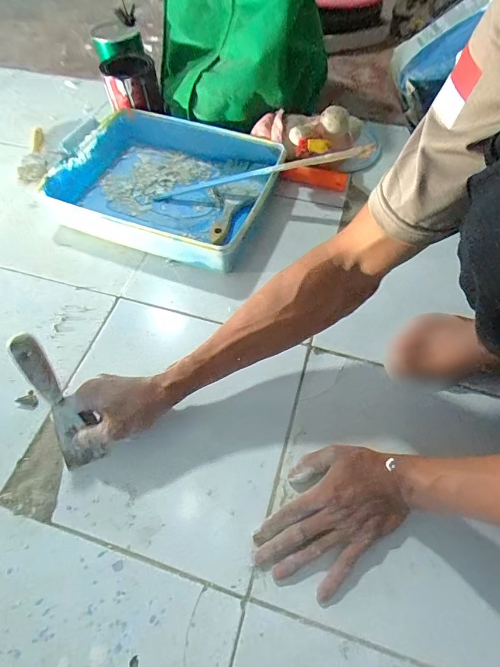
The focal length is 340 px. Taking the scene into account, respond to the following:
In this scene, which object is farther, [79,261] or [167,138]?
[167,138]

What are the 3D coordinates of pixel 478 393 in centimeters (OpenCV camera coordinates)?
(29.9, 7.9, 44.9)

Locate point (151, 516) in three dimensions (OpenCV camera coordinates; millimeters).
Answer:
(-111, 205, 385)

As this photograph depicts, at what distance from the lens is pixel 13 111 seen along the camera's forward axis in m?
0.843

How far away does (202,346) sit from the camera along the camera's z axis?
38.8 cm

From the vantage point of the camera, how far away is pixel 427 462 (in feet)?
1.125

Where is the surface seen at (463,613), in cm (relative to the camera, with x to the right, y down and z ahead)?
(21.5, 28.2, 34.5)

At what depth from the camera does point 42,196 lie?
56.1cm

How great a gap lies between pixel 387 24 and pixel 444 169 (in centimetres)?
100.5

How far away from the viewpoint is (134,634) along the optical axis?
0.335 meters

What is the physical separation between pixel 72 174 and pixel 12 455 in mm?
476

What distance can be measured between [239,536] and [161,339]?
278mm

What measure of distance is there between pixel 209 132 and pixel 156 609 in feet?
2.353

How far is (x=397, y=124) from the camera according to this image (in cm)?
76.0

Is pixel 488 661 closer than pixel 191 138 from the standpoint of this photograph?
Yes

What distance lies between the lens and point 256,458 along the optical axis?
41.5 centimetres

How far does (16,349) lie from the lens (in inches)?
13.31

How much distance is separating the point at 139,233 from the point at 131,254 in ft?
0.185

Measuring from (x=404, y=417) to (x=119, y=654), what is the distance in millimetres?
393

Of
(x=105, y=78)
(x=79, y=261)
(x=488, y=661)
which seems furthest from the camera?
(x=105, y=78)

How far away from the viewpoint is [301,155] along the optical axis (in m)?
0.588

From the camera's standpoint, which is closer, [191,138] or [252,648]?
[252,648]

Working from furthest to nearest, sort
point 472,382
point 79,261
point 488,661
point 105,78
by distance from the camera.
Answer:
point 105,78 → point 79,261 → point 472,382 → point 488,661
